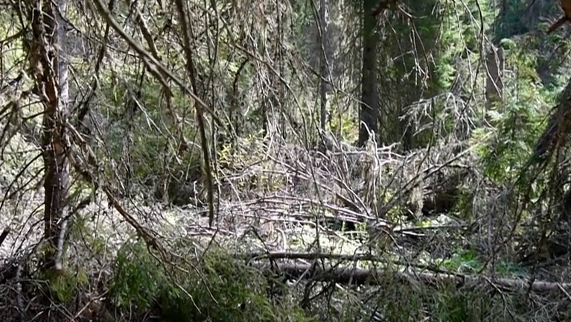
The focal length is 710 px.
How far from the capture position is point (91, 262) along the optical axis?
4290 mm

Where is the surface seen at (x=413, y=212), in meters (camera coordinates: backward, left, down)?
(-6.88, -1.24, 0.50)

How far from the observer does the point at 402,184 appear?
6.11 m

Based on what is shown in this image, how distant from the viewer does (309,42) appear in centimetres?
852

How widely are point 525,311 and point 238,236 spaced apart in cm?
205

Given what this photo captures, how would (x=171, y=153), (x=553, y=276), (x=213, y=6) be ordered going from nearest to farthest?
(x=213, y=6), (x=171, y=153), (x=553, y=276)

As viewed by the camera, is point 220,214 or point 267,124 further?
point 220,214

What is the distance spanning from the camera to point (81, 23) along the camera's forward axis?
169 inches

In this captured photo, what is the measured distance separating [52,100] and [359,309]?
8.66ft

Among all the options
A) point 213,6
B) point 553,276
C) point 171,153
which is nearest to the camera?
point 213,6

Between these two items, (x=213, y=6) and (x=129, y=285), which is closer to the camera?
(x=213, y=6)

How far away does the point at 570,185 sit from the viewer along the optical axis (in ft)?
18.4

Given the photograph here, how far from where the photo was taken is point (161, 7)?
3.22m

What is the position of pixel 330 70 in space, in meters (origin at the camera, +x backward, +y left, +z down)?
(-4.00, -0.25, -0.51)

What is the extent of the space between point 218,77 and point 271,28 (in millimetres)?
411

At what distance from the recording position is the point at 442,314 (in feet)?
15.8

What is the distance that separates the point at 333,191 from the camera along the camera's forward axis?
5.59 m

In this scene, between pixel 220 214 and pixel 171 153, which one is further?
pixel 220 214

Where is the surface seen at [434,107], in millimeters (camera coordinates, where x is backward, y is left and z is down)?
(-6108, -1275, -455)

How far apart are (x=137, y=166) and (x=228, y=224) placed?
3.84ft

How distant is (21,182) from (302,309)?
80.3 inches

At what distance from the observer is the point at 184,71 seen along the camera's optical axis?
13.3ft

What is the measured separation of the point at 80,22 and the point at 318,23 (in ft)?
5.54
